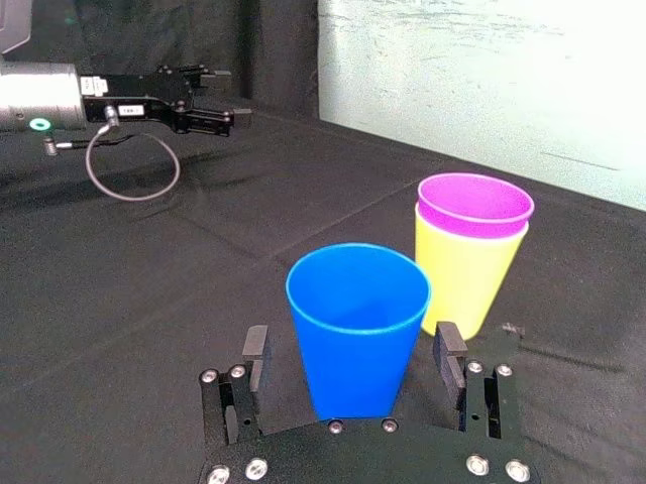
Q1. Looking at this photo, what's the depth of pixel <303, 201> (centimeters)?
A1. Around 43.2 centimetres.

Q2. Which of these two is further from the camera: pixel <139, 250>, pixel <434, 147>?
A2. Pixel <434, 147>.

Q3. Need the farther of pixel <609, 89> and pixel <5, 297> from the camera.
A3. Pixel <609, 89>.

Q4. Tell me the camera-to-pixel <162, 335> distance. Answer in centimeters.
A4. Around 26.0 centimetres.

